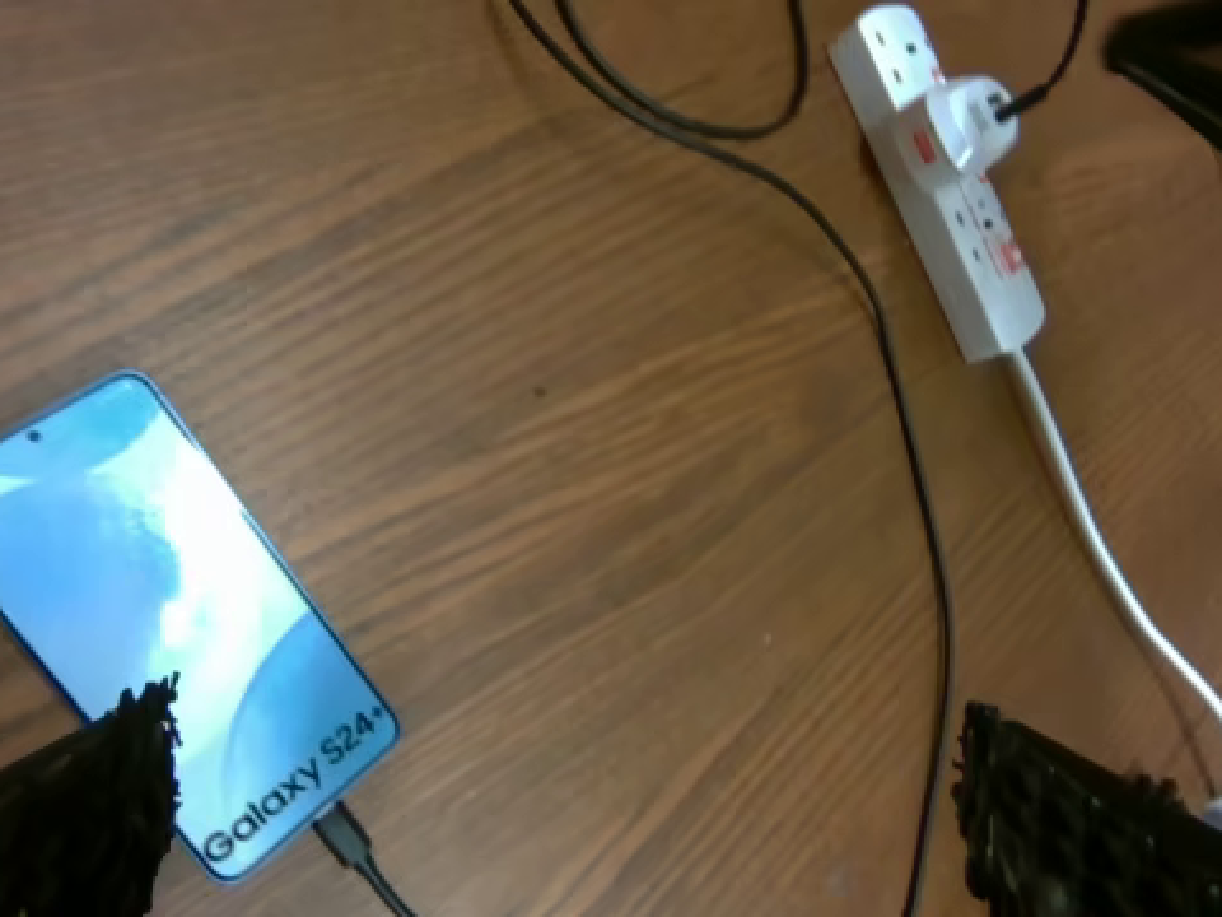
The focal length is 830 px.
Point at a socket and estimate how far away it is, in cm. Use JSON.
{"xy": [887, 62], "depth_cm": 45.3}
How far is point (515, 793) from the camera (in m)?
0.321
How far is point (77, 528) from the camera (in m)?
0.256
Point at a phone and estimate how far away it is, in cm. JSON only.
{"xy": [90, 520], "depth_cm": 25.8}
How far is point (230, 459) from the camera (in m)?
0.288
